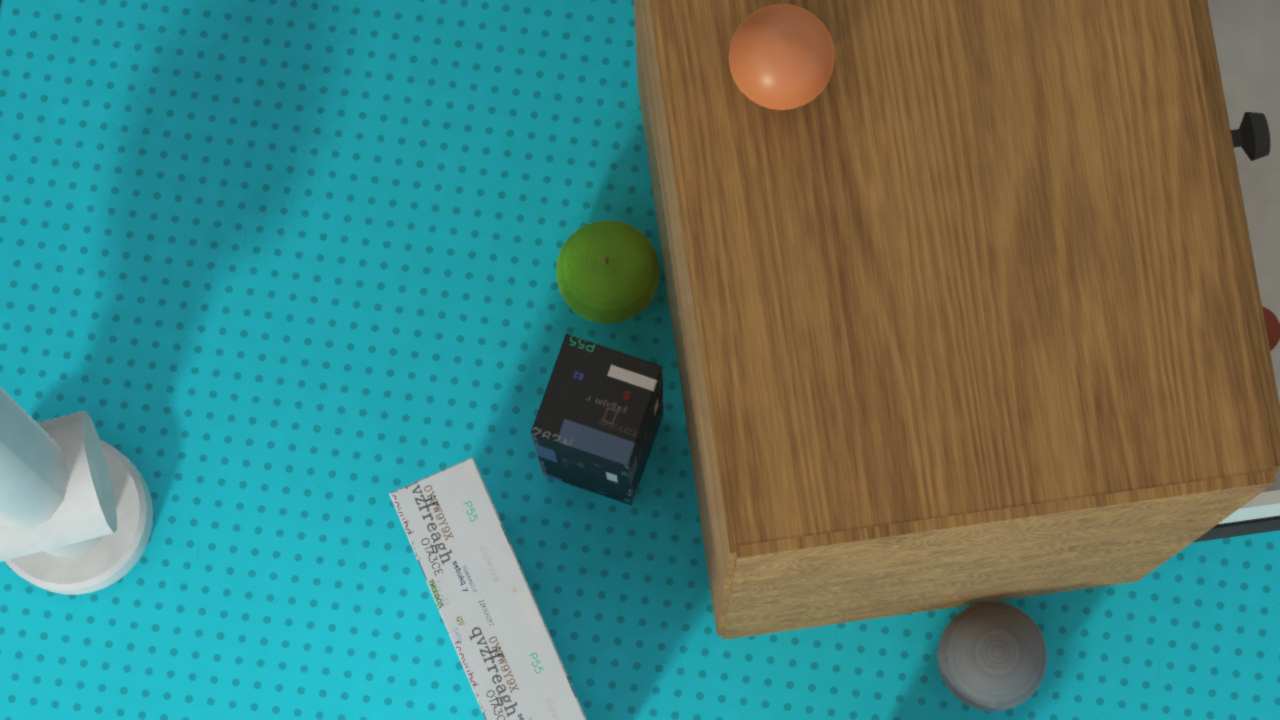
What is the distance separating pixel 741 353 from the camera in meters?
1.66

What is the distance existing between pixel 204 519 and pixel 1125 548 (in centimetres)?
65.2

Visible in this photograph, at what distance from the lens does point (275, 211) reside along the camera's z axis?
2.18m

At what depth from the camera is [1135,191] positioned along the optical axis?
1.67 m

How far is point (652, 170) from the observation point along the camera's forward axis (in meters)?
2.11

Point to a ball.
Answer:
[992, 656]

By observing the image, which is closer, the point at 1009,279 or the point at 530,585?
the point at 1009,279

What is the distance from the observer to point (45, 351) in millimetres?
2165

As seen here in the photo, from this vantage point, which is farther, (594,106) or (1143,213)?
(594,106)

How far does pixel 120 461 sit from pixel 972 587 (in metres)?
0.59

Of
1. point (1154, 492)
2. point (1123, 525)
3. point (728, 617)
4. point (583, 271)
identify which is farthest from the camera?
point (583, 271)

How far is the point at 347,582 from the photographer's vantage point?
84.03 inches

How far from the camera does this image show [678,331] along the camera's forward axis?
2.03 meters

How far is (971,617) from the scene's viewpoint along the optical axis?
6.777ft

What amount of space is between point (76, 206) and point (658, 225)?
1.353ft

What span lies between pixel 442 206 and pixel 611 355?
271 mm

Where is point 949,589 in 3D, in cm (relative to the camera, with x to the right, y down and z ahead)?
(19.9, 14.8, 198.9)

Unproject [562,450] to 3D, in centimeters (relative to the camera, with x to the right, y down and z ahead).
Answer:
(-5.0, 5.8, 198.6)
